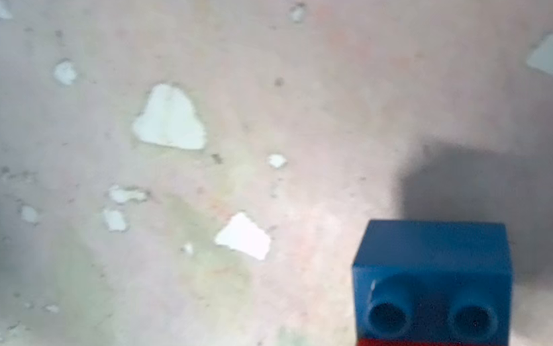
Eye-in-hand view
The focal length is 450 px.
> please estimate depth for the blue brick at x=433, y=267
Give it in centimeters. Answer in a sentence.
Seen from the camera, the blue brick at x=433, y=267 lies at a depth of 9 centimeters.
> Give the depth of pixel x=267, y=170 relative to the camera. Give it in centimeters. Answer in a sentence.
Pixel x=267, y=170 appears at a camera distance of 13 centimeters.
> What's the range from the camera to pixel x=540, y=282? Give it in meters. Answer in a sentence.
Pixel x=540, y=282 sits 0.11 meters from the camera.
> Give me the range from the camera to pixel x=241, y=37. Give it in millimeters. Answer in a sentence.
From the viewpoint of this photo, pixel x=241, y=37 is 123 millimeters away.
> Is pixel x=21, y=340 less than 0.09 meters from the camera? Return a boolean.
false
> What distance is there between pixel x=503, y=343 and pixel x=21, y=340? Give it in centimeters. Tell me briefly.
Straight-line distance, pixel x=503, y=343 to pixel x=21, y=340: 18 centimeters.
